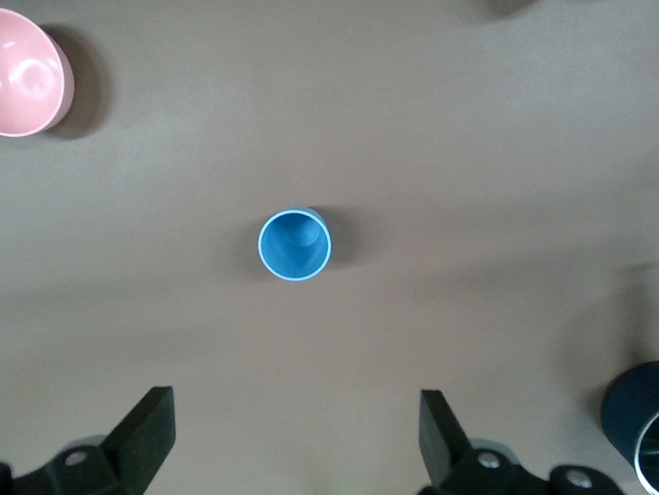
Identify the one closer to the camera: the surface at [149, 182] or the surface at [93, 429].
Options: the surface at [149, 182] | the surface at [93, 429]

the surface at [149, 182]

Identify the one closer to the camera: the surface at [118, 475] or the surface at [59, 87].
Options: the surface at [118, 475] | the surface at [59, 87]

the surface at [118, 475]

Tell me how far into the scene the surface at [568, 39] sits, measured from the camera.
Options: 108.4 cm | 22.6 cm | 10.3 cm | 49.4 cm

49.4 cm

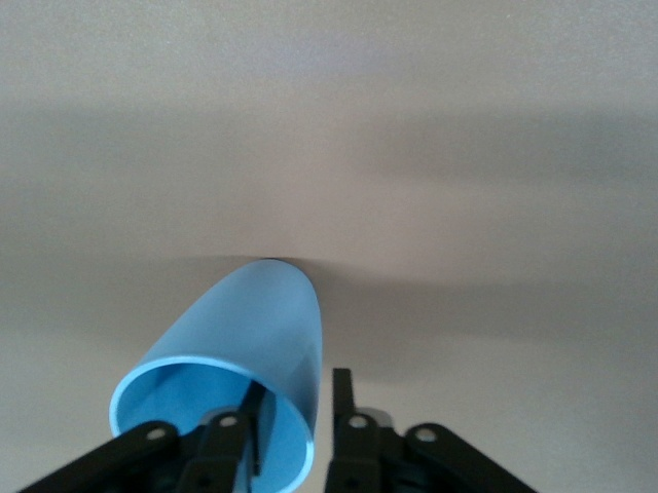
Identify the one closer to the camera: the surface at [21, 219] or the surface at [285, 350].
Options: the surface at [285, 350] | the surface at [21, 219]

the surface at [285, 350]

Identify the one closer to the camera: the surface at [78, 29] or the surface at [336, 405].
Options: the surface at [336, 405] | the surface at [78, 29]

the surface at [336, 405]

Tell me how far into the scene the surface at [351, 265] sits, measured from the camera.
Options: 64.9 cm | 38.5 cm | 109.4 cm | 22.8 cm

22.8 cm

